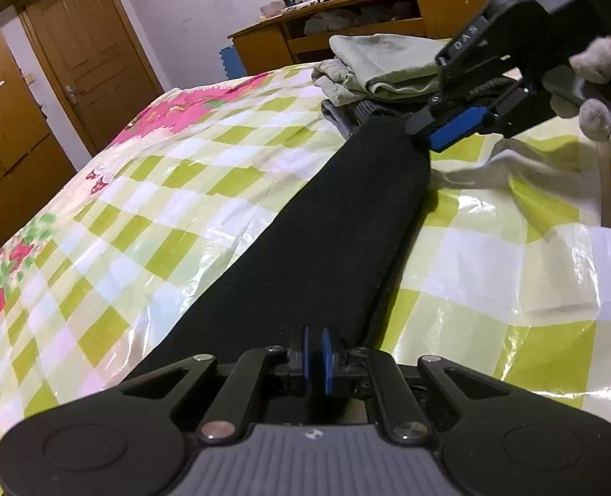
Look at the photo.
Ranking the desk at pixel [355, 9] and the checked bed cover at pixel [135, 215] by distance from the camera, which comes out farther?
The desk
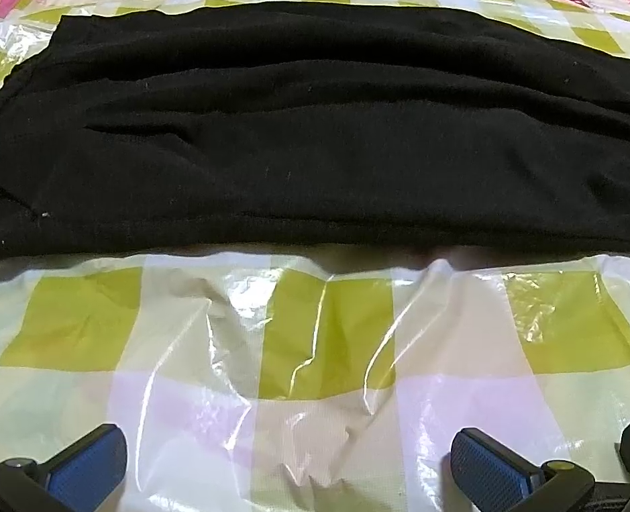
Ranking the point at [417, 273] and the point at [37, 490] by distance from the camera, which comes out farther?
The point at [417, 273]
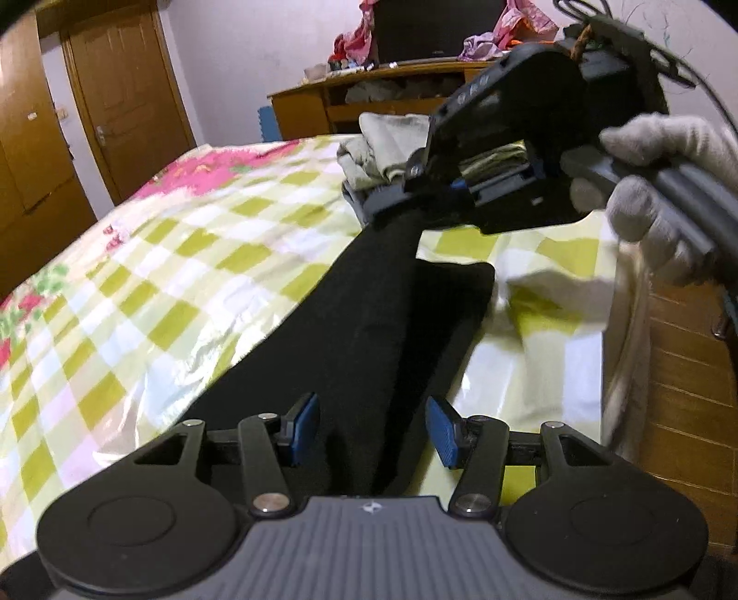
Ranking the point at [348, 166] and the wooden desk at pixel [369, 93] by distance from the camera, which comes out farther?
The wooden desk at pixel [369, 93]
